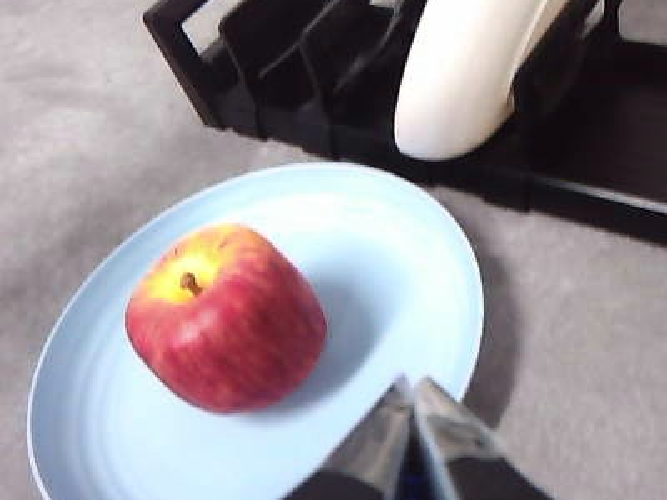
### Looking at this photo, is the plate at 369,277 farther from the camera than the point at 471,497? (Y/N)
Y.

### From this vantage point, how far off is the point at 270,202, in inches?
15.3 in.

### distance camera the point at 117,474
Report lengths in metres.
0.318 m.

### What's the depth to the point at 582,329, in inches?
11.9 in.

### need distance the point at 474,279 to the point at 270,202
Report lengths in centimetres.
12.8 cm.

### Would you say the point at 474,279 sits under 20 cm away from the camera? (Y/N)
N.

